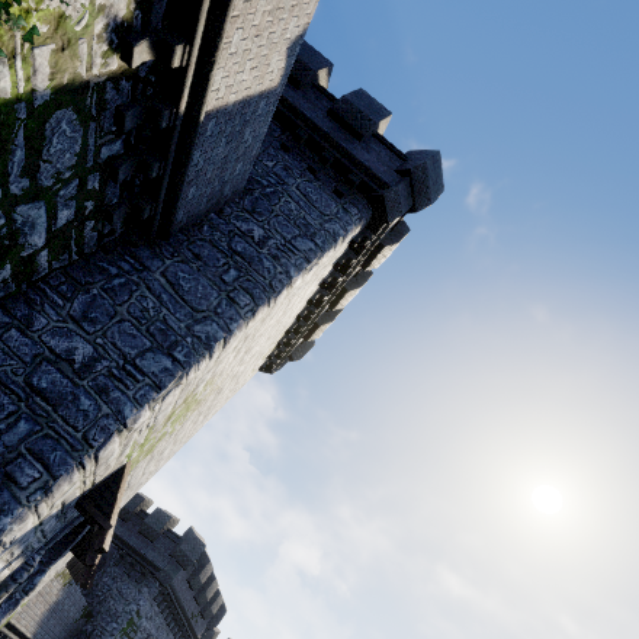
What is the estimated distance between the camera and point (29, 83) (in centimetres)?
516

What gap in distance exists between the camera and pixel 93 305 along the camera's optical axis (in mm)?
8113

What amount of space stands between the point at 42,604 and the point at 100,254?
61.7 ft

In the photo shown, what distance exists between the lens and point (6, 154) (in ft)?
18.2

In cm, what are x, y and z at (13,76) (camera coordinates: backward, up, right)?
(-494, 266, -336)

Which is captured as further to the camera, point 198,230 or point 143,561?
point 143,561

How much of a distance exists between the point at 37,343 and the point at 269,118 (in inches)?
246

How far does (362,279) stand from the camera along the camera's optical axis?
18309mm

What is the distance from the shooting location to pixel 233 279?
9848 millimetres

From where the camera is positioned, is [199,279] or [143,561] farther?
[143,561]

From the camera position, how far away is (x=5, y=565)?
7.11 meters

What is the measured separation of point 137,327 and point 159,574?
978 inches

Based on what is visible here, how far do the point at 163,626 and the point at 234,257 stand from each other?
29711mm

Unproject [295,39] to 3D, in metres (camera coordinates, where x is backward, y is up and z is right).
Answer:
(-8.34, 4.94, -0.46)

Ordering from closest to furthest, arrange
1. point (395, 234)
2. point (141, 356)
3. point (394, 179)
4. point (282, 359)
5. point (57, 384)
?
point (57, 384), point (141, 356), point (394, 179), point (395, 234), point (282, 359)

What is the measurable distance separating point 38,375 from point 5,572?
361cm

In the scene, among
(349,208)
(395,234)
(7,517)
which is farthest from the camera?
(395,234)

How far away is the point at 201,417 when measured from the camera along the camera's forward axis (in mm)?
15059

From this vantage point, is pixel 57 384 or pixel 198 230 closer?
pixel 57 384

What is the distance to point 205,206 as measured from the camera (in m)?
10.1

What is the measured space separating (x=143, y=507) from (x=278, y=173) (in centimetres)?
2679

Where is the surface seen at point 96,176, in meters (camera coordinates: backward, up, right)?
(-7.22, 2.27, -3.57)

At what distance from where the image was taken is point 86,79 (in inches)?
227
